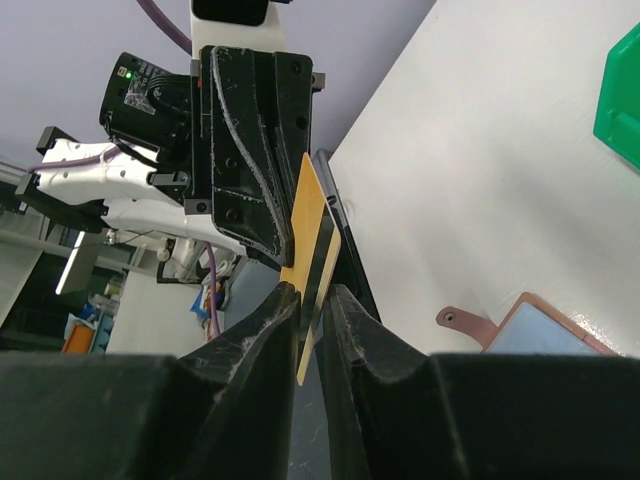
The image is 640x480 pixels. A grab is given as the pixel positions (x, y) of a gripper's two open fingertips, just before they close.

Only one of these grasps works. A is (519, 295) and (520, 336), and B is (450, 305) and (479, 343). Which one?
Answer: B

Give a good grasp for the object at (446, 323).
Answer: [[453, 354], [474, 289]]

